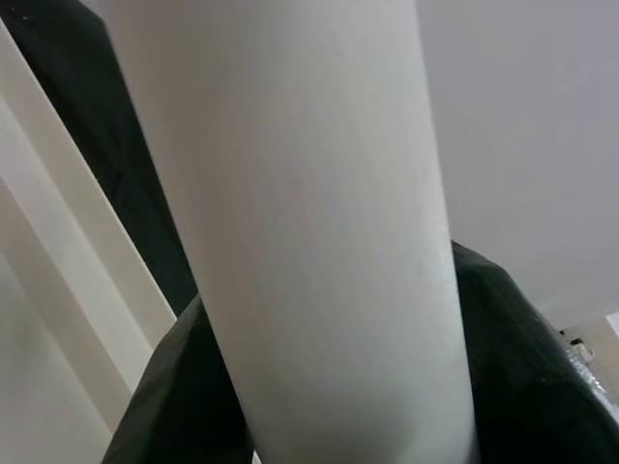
How far away from the viewer does the spot at <403, 401> sit?
I'd say 0.055 m.
Q: distance between the spot at <433, 370> and the spot at <206, 372>?
They're about 0.032 m apart.
how far away is the spot at <206, 372> from the camera in this shot
Roughly 0.056 m from the viewpoint.
The spot at <292, 308> closer than 0.1 m to the lens? True or false?
true
How much distance separates the camera from the spot at <181, 45>?
The spot at <181, 45> sits about 0.056 m away.
